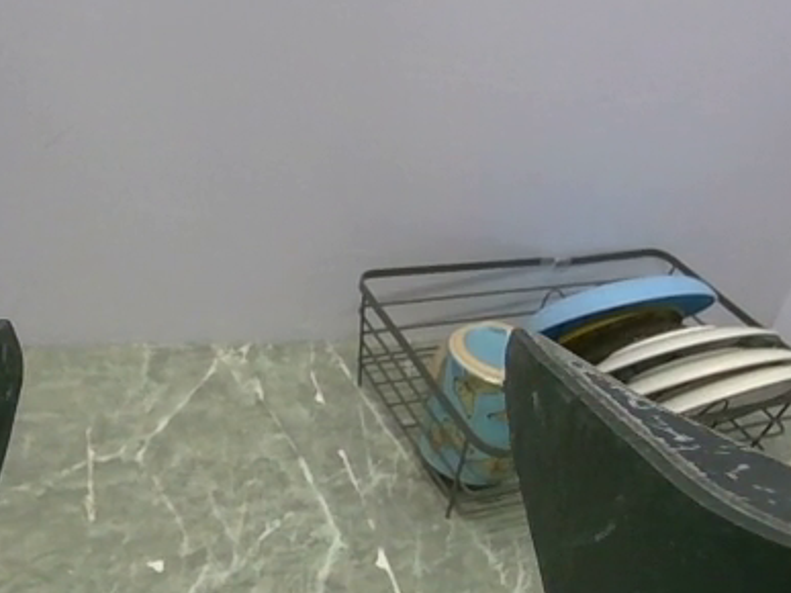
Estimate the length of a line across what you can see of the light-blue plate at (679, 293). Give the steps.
Physical size ≈ 17.3 cm
Edges: (527, 319), (712, 288)
Size in pixels = sqrt((712 - 527)^2 + (319 - 288)^2) = 188 px
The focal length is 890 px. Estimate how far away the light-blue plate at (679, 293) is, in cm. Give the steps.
Depth = focal length * physical size / size in pixels = 890 * 17.3 / 188 = 81.9 cm
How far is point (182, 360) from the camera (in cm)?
87.3
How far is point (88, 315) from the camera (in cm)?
85.7
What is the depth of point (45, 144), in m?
0.760
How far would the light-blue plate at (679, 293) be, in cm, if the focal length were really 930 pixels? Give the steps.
Depth = focal length * physical size / size in pixels = 930 * 17.3 / 188 = 85.6 cm
